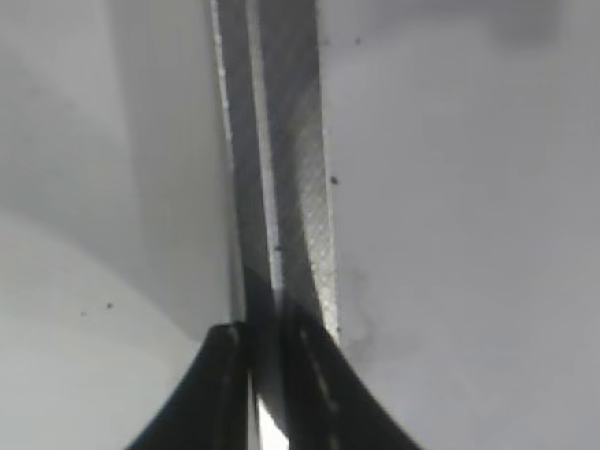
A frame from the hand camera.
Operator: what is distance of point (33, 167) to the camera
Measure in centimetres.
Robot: 12.7 centimeters
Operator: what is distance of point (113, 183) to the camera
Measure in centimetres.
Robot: 13.1 centimeters
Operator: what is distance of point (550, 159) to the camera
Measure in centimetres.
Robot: 14.3 centimeters
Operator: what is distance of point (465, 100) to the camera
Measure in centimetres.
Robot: 13.5 centimeters
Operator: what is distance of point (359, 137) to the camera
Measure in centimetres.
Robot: 13.2 centimeters
